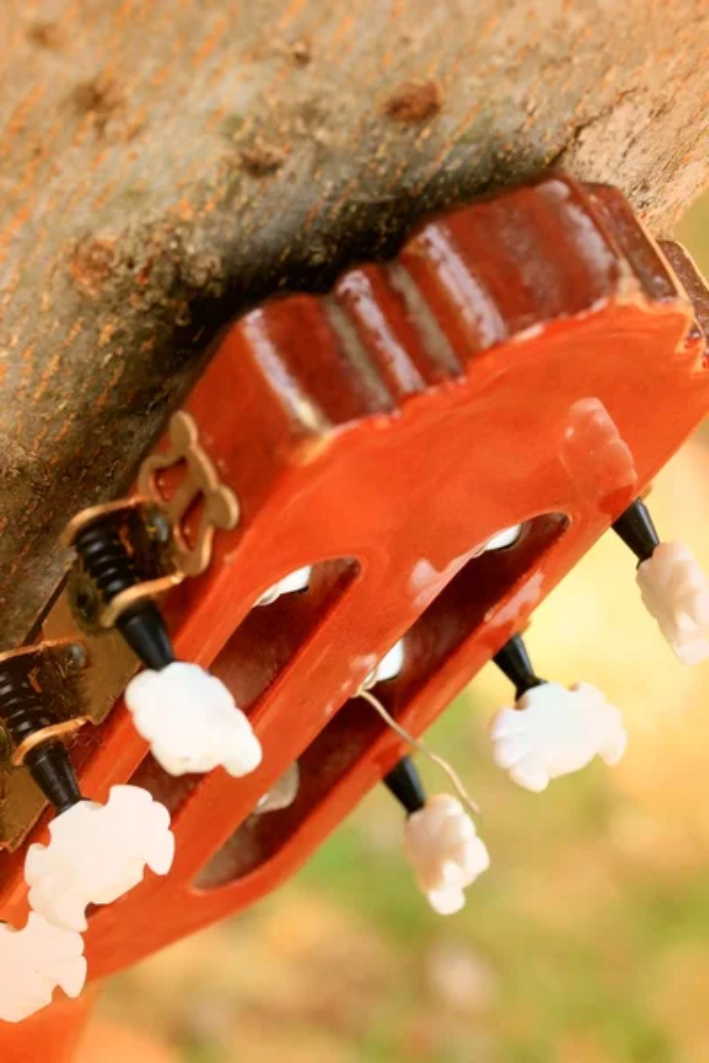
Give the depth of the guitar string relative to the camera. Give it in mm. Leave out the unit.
276
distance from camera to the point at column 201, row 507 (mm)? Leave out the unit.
204
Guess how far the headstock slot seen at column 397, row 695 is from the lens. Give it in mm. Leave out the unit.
274
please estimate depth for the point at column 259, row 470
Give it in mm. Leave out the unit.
197
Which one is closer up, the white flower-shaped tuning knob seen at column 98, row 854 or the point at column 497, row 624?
white flower-shaped tuning knob seen at column 98, row 854
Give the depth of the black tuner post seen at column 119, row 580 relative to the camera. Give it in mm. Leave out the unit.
209
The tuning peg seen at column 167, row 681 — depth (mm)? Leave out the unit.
205
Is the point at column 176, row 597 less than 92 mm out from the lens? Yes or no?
No
